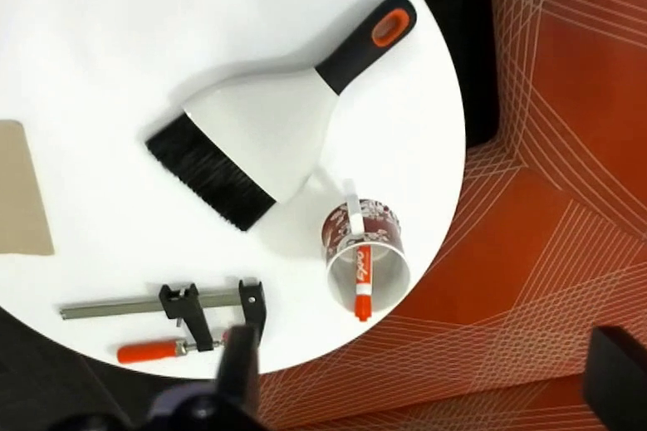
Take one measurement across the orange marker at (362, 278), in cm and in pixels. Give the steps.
Physical size ≈ 7.4 cm
Endpoints: (362, 245), (362, 320)
Apparent size = 320 - 245 = 75 px
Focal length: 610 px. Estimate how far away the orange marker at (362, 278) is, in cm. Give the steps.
Distance = focal length * physical size / apparent size = 610 * 7.4 / 75 = 60.2 cm
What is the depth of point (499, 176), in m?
1.003
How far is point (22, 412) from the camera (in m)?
1.906
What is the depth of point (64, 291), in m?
0.736
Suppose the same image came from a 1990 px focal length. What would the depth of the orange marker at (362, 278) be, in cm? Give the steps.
Distance = focal length * physical size / apparent size = 1990 * 7.4 / 75 = 196.3 cm
